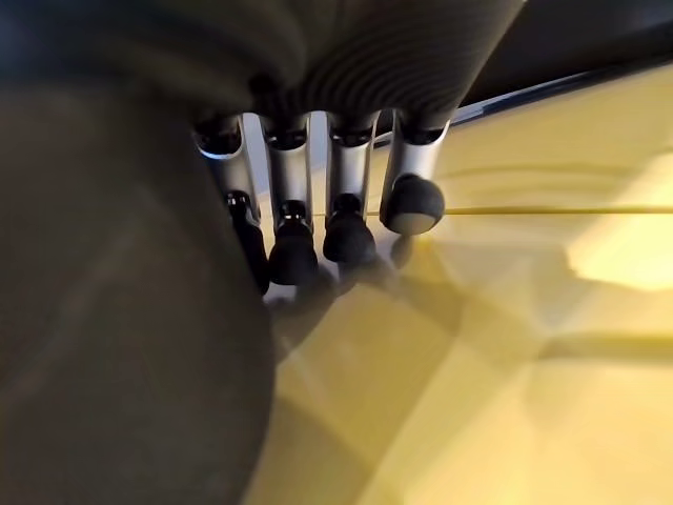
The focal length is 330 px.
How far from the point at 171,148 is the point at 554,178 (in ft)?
0.456

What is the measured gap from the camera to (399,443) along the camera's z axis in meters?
0.074

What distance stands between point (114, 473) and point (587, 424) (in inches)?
3.42

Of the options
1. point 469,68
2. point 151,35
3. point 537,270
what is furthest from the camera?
point 537,270

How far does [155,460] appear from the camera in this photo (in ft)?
0.201

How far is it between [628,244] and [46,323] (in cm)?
13.2

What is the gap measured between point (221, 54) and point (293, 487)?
8.5 centimetres

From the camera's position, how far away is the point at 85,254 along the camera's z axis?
0.048 meters

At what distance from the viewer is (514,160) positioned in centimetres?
15.3

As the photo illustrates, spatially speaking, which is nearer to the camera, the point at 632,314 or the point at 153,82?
the point at 153,82

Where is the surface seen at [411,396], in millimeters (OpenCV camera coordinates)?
(22, 31, 82)

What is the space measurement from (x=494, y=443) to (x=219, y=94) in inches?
3.48

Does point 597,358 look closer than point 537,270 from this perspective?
Yes

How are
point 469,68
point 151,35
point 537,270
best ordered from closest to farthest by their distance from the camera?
point 151,35 < point 469,68 < point 537,270

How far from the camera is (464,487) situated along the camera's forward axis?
7.0 cm

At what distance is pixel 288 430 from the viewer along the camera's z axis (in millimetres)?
85

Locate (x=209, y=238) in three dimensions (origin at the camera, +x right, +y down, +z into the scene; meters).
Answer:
(-0.024, -0.007, 0.071)

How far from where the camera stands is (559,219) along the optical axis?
0.361 ft

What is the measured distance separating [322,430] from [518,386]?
46 mm

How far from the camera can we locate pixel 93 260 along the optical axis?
0.161ft

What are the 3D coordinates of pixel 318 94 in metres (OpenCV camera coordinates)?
(-0.001, -0.035, 0.066)

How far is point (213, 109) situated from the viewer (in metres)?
0.068

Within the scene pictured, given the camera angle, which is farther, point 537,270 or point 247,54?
point 537,270
